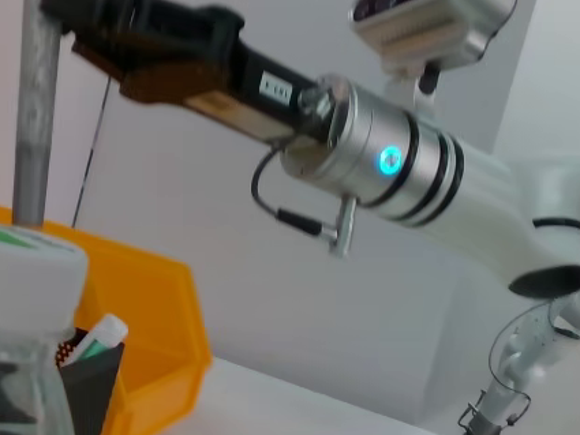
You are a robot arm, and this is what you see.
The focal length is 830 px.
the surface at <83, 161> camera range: 897 millimetres
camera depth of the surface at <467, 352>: 2596 millimetres
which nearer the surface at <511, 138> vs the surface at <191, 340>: the surface at <191, 340>
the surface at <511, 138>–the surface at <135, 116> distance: 1884 millimetres
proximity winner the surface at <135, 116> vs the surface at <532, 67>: the surface at <135, 116>
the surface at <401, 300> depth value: 831 millimetres
